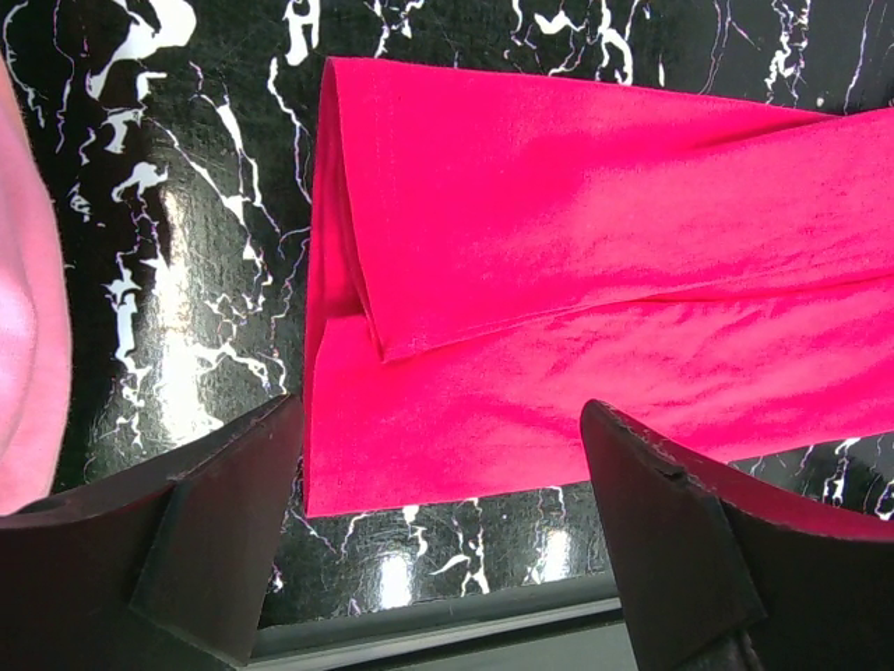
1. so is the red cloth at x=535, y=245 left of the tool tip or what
no
